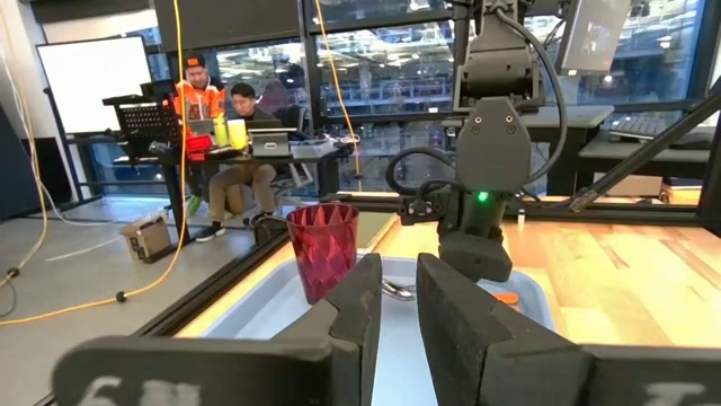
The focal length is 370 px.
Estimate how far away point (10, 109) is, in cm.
363.8
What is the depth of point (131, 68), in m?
3.02
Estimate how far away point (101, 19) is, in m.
3.50
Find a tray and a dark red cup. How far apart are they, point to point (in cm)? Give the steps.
Tray: pixel (274, 305), depth ≈ 46.0 cm
Dark red cup: pixel (334, 243), depth ≈ 43.5 cm
Offset in the image plane ≈ 11.2 cm
Depth offset = 46.0 - 43.5 = 2.5 cm
Total distance = √(offset in the image plane² + depth offset²) = √(11.2² + 2.5²) = 11.5 cm
